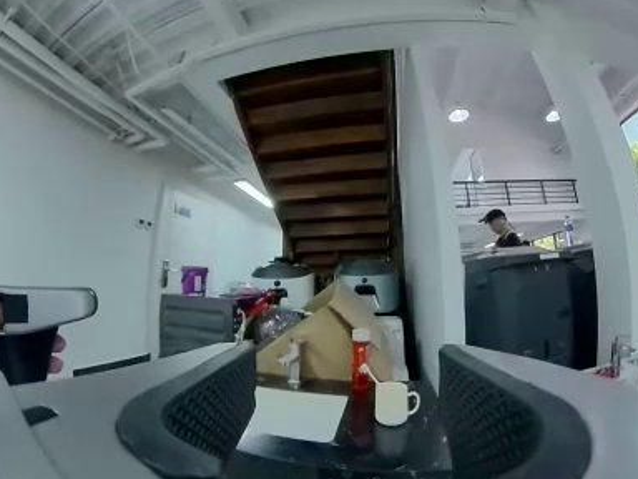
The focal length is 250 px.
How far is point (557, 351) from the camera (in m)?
0.895
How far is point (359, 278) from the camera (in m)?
1.873
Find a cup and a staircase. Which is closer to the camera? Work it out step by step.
Cup: at (394, 406), depth ≈ 53.8 cm
Staircase: at (316, 120), depth ≈ 199.5 cm
Compare the depths: 53.8 < 199.5
Answer: cup
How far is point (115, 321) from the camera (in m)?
1.828
